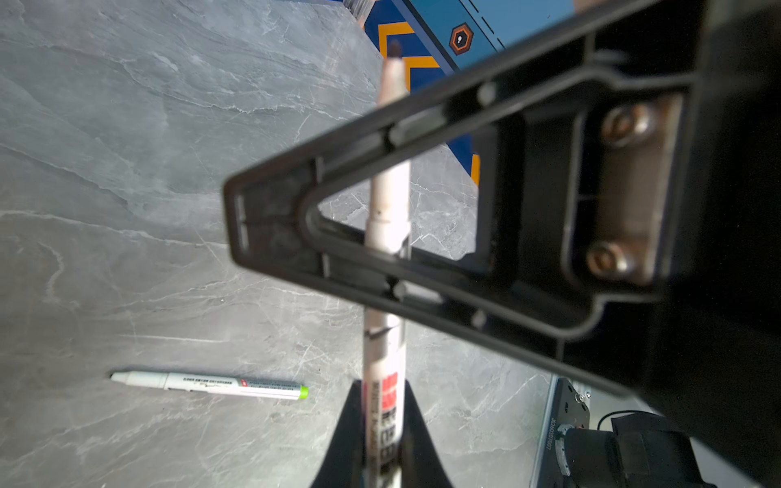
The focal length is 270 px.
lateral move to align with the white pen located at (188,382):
left 0.134m
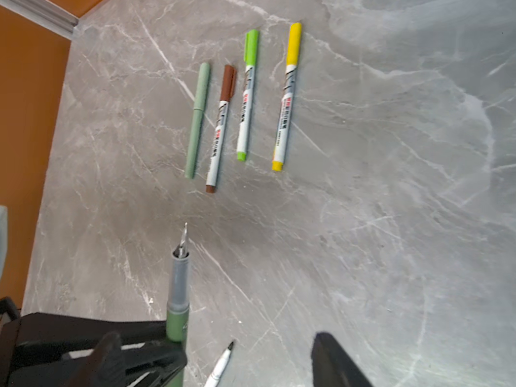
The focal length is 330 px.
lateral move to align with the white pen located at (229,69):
right 0.011m
